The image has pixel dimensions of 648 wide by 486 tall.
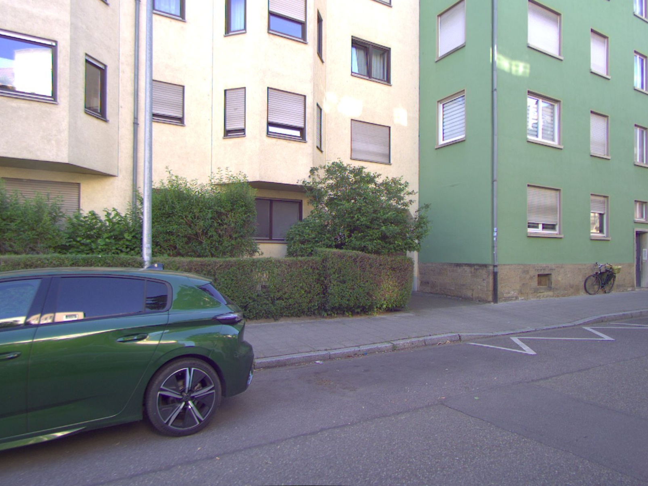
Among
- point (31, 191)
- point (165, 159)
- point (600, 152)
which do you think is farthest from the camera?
point (600, 152)

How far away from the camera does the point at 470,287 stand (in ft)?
41.9

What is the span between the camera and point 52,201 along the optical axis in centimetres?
780

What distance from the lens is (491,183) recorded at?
12.3 m

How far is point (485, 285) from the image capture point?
40.3 ft

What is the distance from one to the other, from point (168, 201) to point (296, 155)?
13.2 feet

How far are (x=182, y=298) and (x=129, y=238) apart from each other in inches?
207

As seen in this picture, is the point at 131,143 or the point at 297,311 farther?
the point at 131,143

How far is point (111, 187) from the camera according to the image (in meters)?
9.63

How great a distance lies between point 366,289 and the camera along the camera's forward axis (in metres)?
9.38

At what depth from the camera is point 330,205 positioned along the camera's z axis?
10.3m

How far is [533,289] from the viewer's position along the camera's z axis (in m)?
13.5

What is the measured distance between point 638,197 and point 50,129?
20.9 metres

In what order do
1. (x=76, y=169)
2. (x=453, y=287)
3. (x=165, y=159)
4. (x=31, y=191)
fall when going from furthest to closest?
(x=453, y=287) → (x=165, y=159) → (x=76, y=169) → (x=31, y=191)

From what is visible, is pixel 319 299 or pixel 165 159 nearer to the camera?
pixel 319 299

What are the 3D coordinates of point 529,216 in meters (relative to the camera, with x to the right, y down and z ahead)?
(6.81, -0.85, 13.60)

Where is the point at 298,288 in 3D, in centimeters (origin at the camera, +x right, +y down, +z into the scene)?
(-56, 95, 866)

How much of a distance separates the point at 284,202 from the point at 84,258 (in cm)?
648

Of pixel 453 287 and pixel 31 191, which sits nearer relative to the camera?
pixel 31 191

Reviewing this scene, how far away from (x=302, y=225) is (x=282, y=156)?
208 cm

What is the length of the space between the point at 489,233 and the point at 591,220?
6.23 m

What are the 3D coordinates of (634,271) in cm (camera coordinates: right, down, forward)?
(1320, 118, 1758)

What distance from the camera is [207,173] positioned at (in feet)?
35.6
